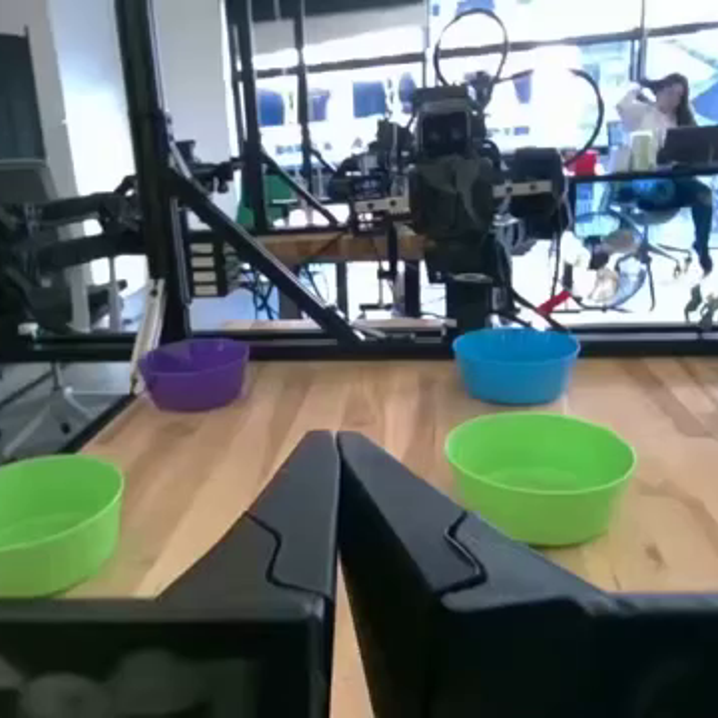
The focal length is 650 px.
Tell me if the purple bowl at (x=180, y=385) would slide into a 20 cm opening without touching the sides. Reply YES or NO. YES
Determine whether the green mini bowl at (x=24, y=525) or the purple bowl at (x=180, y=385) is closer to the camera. the green mini bowl
